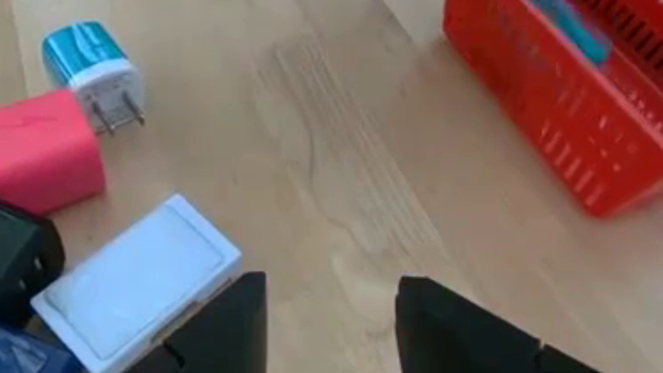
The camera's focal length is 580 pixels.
- spatial distance the spot at <111, 364> to the pink plug at <34, 154>: 7.4 cm
- sensor-to-spot at <111, 364> distance: 17.0 cm
- straight-line distance the spot at <498, 97> to the spot at <638, 300>: 10.5 cm
- camera depth of the pink plug at <34, 154>: 18.6 cm
- estimated depth of the spot at <498, 97>: 27.9 cm
- depth to the spot at <316, 56>: 27.9 cm
- camera range to the spot at <318, 254>: 21.6 cm
